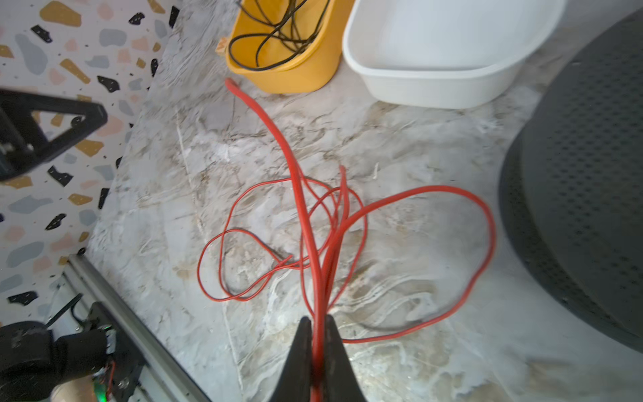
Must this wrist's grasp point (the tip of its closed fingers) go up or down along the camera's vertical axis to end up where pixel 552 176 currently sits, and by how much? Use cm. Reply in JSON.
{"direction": "up", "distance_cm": 6.2}

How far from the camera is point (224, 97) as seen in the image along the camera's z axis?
1.348ft

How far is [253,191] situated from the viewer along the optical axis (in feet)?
1.072

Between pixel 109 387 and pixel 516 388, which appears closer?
pixel 516 388

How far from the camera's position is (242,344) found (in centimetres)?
27.9

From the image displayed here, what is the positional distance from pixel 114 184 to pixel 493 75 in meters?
0.715

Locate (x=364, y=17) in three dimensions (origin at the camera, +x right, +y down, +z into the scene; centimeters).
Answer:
(5.1, -18.0, 24.0)

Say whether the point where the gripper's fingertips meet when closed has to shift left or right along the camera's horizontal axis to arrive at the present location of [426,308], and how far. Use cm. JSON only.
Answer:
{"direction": "right", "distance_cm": 9.9}

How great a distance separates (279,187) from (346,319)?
0.562 ft

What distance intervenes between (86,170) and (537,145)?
0.813 metres

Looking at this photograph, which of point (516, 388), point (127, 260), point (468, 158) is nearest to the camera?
point (516, 388)

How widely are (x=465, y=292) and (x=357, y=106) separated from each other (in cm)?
21.5

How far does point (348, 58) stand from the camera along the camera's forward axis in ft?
0.720

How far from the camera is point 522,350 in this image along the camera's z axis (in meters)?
0.168

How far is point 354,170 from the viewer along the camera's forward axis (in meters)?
0.262

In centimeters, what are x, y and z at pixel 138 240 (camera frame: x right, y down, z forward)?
(-34.2, 7.5, 43.5)

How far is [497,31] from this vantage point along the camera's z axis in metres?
0.223

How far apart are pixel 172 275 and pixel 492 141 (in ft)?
1.491

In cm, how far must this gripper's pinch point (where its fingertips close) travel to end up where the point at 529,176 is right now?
15.0

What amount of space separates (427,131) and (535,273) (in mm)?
143

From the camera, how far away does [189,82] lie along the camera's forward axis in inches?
18.88

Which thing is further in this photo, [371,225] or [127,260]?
[127,260]

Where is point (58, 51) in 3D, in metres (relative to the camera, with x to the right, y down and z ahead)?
(-0.547, -0.293, 0.481)

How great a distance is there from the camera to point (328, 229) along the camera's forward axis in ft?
0.855

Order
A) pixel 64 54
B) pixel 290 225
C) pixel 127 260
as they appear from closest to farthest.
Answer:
1. pixel 290 225
2. pixel 127 260
3. pixel 64 54

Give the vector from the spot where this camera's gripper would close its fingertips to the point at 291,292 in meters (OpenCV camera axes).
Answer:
(-0.027, 0.052, 0.169)

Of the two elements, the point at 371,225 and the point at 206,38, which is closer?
the point at 371,225
